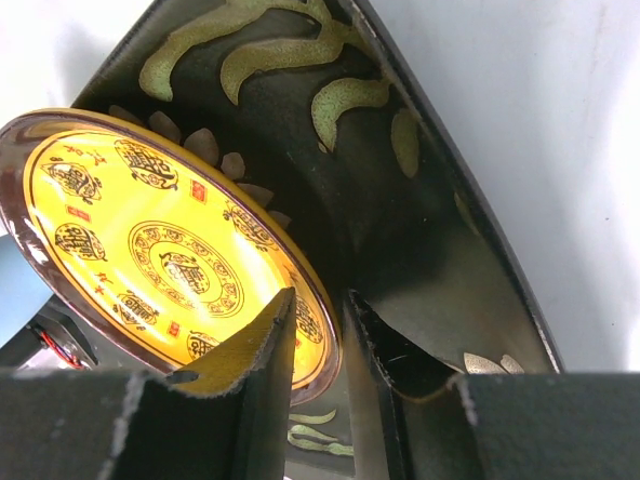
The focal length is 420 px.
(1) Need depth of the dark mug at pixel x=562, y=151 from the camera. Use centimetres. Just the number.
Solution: no dark mug visible
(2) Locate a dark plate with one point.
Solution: x=404, y=201
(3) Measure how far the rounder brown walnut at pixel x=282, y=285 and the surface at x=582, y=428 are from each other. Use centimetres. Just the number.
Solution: not found
